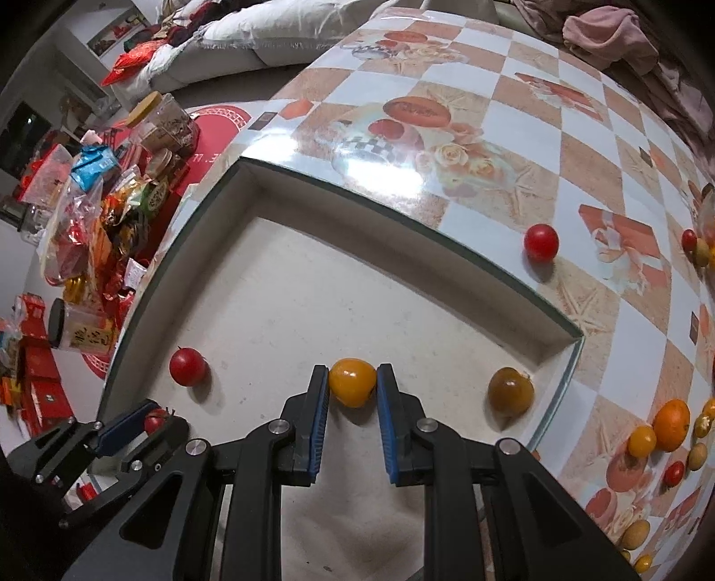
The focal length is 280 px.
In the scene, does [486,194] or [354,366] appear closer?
[354,366]

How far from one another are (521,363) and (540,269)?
55 mm

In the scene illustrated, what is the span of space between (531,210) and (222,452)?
193 mm

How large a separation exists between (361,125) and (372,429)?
20.0 centimetres

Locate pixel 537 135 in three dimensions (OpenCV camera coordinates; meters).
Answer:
(0.143, -0.130, 0.144)

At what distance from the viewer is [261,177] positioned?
0.15 metres

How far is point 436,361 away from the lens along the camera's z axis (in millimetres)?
126

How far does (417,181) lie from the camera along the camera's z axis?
0.502 feet

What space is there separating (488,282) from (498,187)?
7.7cm

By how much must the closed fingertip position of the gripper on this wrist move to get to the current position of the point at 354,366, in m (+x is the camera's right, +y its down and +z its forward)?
(0.000, -0.011, -0.016)

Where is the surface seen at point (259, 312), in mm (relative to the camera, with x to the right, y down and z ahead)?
(-51, 4, 149)

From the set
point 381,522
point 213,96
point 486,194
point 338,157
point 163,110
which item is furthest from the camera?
point 213,96

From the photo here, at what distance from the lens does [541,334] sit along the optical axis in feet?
0.35

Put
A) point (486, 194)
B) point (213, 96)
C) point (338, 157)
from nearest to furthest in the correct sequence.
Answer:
point (486, 194) < point (338, 157) < point (213, 96)

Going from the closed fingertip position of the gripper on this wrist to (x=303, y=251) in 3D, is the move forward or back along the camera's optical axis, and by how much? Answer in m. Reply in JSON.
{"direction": "forward", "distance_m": 0.024}

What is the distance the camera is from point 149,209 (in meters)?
0.36

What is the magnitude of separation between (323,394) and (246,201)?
137mm

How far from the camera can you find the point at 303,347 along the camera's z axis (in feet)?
0.46

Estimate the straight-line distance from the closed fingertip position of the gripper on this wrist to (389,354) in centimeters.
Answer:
2.2

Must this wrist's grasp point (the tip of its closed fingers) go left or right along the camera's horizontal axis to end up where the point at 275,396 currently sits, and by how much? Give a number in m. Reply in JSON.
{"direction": "left", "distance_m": 0.041}

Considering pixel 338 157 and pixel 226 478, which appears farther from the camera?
pixel 338 157

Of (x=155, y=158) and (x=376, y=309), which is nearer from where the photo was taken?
(x=376, y=309)

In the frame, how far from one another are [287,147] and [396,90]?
10.6 cm

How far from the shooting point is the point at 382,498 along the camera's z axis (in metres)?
0.11

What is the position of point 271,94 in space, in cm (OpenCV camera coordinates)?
(-39.4, -103.8, 102.0)

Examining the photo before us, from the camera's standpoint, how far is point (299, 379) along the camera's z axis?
135mm

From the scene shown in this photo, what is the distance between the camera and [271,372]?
0.456 feet
